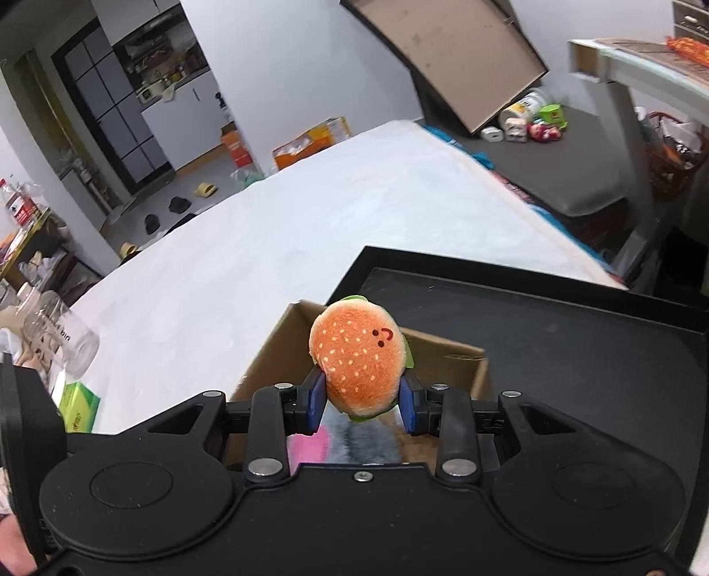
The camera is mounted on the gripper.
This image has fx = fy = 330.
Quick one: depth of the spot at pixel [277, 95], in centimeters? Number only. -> 130.0
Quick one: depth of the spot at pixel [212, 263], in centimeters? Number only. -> 52.9
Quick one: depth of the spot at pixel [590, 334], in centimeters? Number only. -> 25.8
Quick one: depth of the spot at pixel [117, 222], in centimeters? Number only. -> 235.4
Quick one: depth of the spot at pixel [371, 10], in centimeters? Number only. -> 49.2
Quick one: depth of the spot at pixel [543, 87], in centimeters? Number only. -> 61.4
